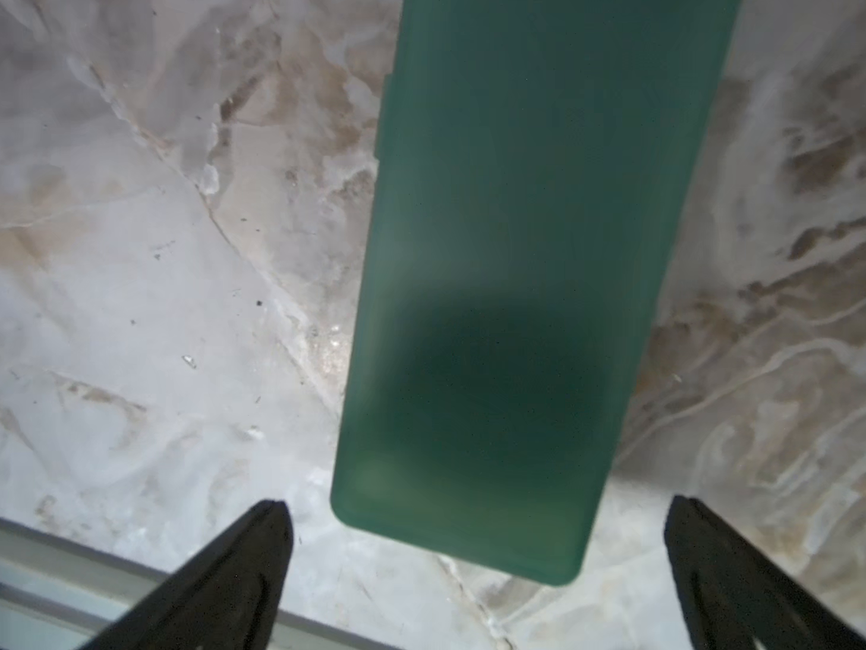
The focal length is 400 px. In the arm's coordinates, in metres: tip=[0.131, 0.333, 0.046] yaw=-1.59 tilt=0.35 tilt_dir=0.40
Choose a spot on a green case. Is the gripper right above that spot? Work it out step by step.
Green case: pixel (554, 79)
Spot straight below the gripper: (486, 505)
Error right in the picture ≈ 0.014 m
Error up in the picture ≈ 0.093 m
Picture right, in the arm's axes = (cos(yaw), sin(yaw)) = (cos(-1.59), sin(-1.59)) = (-0.019, -1.000)
Picture up, in the arm's axes = (-sin(yaw), cos(yaw)) = (1.000, -0.019)
Move = error right × picture right + error up × picture up = 0.014 × (-0.019, -1.000) + 0.093 × (1.000, -0.019) = (0.093, -0.016) m
Target = tip + move = (0.131, 0.333) + (0.093, -0.016) = (0.224, 0.317) m
Distance to move = √(0.093² + (-0.016)²) = 0.094 m
Lined up (within 0.02 m)? 0.094 ≥ 0.02, so no
